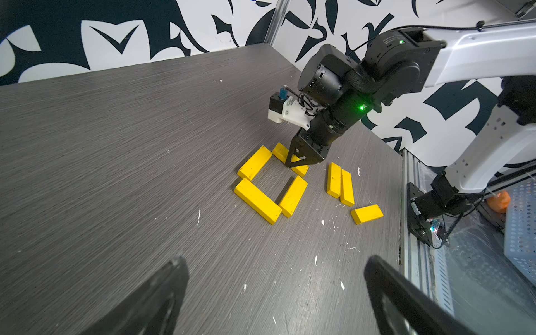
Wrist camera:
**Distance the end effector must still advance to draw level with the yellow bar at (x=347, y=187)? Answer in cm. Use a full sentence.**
Measured along the approach axis, the fingertips are short of the yellow bar at (x=347, y=187) by 31.9 centimetres.

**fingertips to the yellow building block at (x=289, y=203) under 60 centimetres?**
Yes.

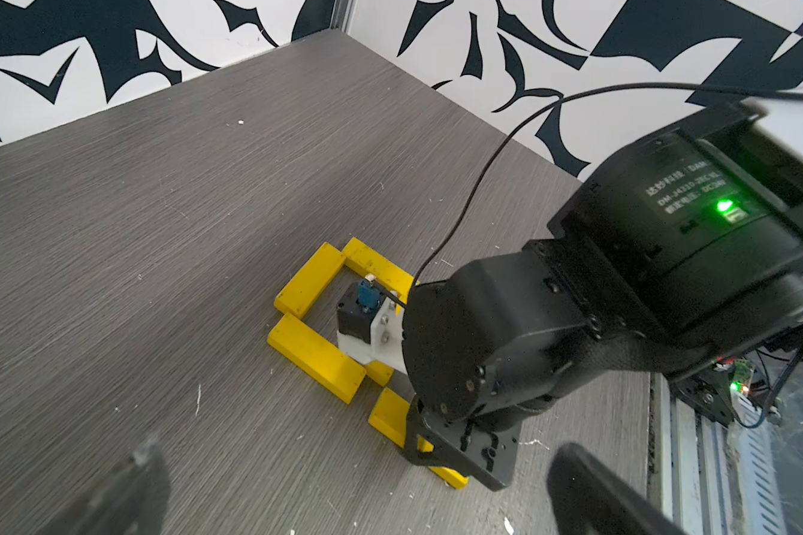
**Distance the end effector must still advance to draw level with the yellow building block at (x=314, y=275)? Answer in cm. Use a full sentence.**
Measured along the approach axis, the fingertips are short of the yellow building block at (x=314, y=275) by 28.7 centimetres.

